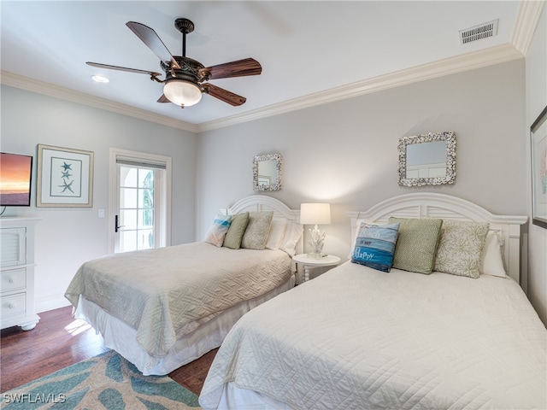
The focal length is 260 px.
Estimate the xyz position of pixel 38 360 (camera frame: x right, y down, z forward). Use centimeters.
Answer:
(-193, 128, 217)

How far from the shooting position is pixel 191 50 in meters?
2.37

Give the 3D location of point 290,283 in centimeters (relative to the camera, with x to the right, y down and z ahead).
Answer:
(21, 98, 330)

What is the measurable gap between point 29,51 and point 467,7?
3625mm

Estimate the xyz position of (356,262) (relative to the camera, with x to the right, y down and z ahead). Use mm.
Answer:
(733, 508, 2324)

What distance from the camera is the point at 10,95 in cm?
288

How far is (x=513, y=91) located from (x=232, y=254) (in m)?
2.99

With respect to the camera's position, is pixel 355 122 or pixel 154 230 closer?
pixel 355 122

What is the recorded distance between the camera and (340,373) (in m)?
0.97

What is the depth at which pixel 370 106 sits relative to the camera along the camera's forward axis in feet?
9.84

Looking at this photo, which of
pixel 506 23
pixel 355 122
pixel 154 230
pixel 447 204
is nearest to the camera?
pixel 506 23

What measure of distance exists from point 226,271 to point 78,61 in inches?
98.3

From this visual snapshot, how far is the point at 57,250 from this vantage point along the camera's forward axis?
3213 mm

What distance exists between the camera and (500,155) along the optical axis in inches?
92.2

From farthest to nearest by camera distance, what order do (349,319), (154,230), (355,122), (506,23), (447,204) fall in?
(154,230) → (355,122) → (447,204) → (506,23) → (349,319)

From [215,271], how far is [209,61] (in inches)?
77.5

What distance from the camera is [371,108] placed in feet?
9.82

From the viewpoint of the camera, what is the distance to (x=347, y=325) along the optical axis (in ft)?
3.82

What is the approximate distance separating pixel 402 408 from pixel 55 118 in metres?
4.20

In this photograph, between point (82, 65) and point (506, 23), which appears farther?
point (82, 65)

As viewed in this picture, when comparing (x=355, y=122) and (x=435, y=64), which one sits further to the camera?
(x=355, y=122)

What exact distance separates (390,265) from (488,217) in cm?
105

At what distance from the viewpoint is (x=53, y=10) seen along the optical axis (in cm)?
191
